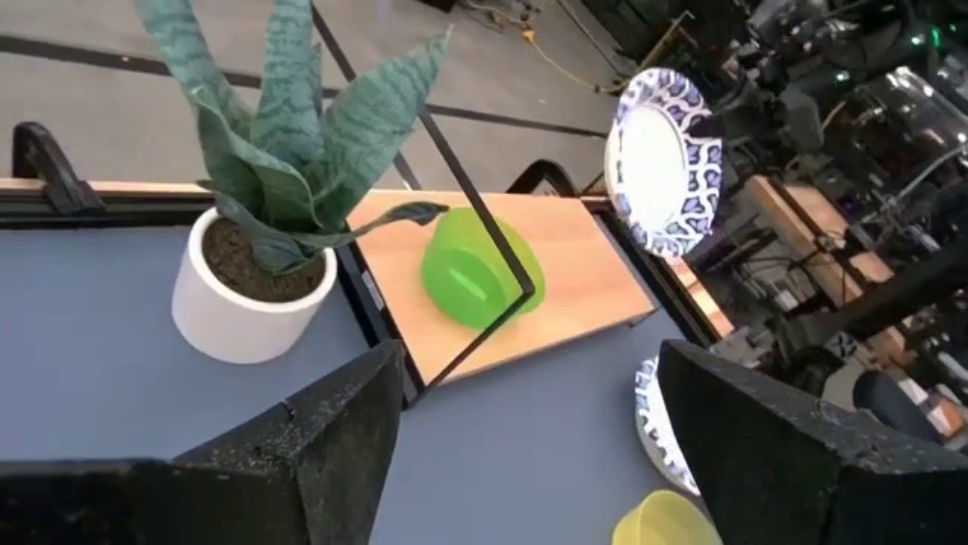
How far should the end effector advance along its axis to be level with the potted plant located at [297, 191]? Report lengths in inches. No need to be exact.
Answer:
To be level with the potted plant located at [297, 191], the gripper must still advance 6 inches.
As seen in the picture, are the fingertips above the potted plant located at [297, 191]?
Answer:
No.
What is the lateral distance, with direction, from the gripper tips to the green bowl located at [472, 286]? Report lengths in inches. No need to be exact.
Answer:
Taken left-right from the claw, the green bowl located at [472, 286] is located 1 inch left.
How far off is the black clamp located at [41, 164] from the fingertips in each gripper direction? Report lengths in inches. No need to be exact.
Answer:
The displacement from the fingertips to the black clamp located at [41, 164] in the end-effector frame is 12 inches left, 1 inch up and 9 inches forward.
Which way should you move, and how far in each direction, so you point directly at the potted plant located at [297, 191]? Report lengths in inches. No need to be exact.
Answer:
For a straight-on approach to the potted plant located at [297, 191], shift the end effector 4 inches left and 1 inch up.
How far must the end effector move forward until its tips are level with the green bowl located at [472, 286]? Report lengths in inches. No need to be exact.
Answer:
The along-axis distance from the fingertips to the green bowl located at [472, 286] works out to 11 inches.
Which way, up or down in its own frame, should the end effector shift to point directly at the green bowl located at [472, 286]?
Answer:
To aim directly at the green bowl located at [472, 286], the end effector must shift, in its own frame, down.
